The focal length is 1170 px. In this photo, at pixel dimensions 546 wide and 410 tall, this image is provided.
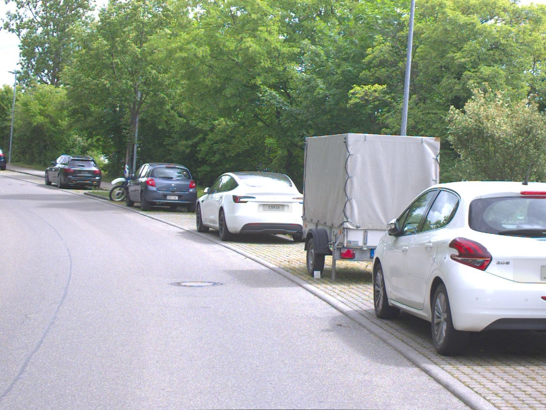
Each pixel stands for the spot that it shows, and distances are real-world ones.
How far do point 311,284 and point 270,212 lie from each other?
7766 millimetres

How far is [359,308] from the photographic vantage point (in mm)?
13509

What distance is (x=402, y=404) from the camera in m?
8.04

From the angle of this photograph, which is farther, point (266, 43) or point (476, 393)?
point (266, 43)

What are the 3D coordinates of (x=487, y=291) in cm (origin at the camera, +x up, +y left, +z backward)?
(-69, -171, -933)

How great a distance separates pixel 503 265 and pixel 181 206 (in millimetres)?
27330

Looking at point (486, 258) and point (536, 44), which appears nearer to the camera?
point (486, 258)

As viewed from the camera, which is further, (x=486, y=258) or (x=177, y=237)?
(x=177, y=237)

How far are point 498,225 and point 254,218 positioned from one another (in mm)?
14385

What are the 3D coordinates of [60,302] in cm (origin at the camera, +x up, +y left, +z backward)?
(-116, 255, -1406)

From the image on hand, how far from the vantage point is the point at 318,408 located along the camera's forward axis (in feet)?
26.0

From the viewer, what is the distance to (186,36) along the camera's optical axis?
43.8 meters

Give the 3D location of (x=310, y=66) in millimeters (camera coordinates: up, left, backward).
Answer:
(4130, -1132, -35040)

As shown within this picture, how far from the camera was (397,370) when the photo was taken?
9460mm

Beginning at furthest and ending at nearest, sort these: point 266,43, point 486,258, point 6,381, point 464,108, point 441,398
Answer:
1. point 266,43
2. point 464,108
3. point 486,258
4. point 6,381
5. point 441,398

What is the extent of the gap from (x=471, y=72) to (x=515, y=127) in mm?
5422

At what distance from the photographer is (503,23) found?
29.3 m

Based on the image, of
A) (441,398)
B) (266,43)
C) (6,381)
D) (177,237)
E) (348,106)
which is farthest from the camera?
(266,43)

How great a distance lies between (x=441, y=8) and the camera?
1123 inches

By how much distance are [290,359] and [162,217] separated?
922 inches

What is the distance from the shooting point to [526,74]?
2534 centimetres

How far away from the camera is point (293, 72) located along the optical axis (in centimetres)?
3545

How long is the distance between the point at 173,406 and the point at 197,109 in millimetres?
38420
